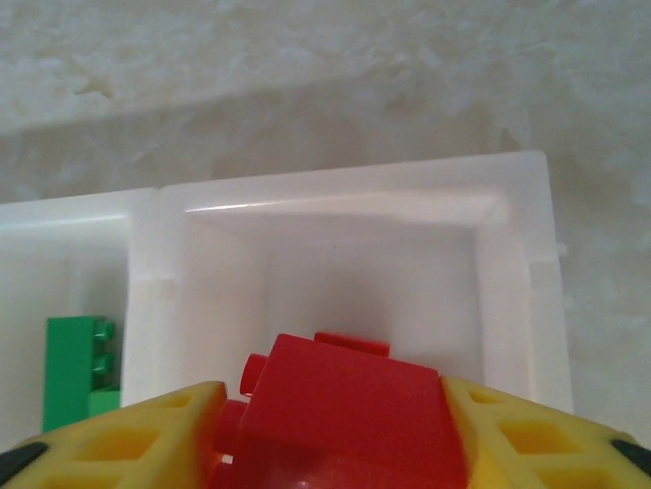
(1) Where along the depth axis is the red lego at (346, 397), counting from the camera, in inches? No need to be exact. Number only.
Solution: 3
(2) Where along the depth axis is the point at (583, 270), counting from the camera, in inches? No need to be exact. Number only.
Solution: 7
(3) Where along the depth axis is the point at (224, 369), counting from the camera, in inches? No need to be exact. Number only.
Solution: 6
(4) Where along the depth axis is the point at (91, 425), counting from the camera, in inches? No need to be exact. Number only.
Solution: 3
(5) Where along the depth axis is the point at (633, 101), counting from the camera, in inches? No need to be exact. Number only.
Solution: 7
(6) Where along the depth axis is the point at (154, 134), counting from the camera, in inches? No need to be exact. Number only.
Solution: 9
